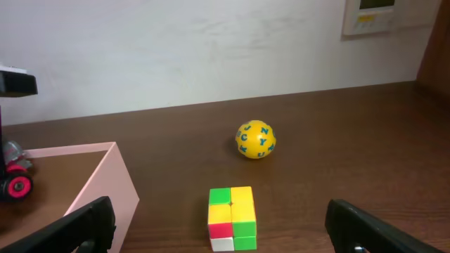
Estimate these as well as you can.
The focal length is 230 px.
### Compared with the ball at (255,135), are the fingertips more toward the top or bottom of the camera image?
Bottom

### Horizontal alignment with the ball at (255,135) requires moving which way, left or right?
right

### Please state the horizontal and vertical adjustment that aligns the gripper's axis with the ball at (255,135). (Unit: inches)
right by 1.9; down by 3.6

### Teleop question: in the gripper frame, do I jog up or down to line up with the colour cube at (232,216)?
down

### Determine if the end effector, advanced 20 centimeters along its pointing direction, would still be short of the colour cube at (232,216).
No

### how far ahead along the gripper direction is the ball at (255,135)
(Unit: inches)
9.7

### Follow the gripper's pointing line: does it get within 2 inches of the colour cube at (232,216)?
No

